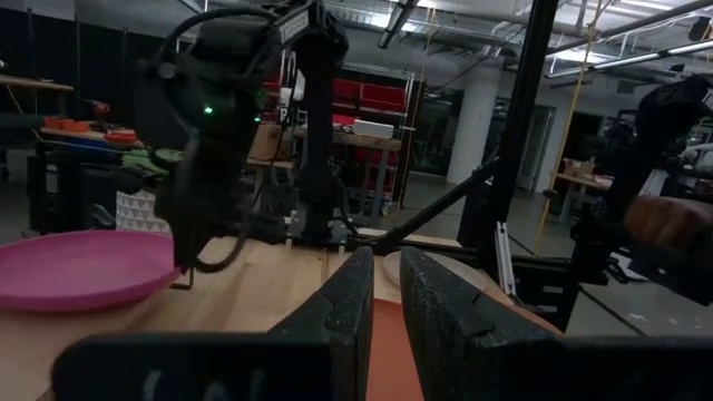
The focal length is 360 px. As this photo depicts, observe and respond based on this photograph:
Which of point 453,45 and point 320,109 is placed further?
point 453,45

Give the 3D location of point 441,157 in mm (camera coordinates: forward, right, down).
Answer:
(5015, 1146, -642)

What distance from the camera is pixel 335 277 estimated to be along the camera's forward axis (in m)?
0.081

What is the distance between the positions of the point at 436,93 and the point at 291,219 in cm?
462.6

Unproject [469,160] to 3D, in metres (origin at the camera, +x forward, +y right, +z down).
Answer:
(4.947, 1.514, -0.588)

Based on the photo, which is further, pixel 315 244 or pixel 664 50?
pixel 664 50

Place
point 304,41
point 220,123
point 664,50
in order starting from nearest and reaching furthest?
point 220,123, point 304,41, point 664,50

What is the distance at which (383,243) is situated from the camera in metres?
0.735

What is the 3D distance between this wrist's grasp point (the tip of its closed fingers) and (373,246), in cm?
62.6

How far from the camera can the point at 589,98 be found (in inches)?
183.99

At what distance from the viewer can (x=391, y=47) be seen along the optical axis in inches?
195.47

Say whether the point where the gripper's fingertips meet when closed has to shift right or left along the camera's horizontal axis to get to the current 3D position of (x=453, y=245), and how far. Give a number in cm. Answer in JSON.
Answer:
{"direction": "right", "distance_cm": 20.5}

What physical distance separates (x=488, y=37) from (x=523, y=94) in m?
4.702

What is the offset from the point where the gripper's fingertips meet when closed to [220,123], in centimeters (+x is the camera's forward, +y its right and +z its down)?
(21.1, -13.4, -9.1)

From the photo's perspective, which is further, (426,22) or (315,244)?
(426,22)

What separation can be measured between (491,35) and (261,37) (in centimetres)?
514.1

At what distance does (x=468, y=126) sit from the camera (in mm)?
4911

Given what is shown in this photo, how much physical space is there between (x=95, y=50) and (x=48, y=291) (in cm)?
408.4

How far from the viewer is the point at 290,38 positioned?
1.398 feet

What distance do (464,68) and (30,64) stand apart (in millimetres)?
4836

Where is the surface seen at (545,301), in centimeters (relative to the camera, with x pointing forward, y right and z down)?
(72.5, 37.6, 19.7)

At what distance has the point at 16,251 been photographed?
0.437 meters

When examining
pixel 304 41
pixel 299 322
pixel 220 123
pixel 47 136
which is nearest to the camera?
pixel 299 322

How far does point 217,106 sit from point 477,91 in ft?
16.579

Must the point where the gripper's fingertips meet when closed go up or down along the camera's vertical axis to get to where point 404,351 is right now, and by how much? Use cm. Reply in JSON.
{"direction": "down", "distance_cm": 15.8}

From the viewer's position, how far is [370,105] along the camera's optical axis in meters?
3.652

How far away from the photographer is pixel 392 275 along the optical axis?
2.052ft
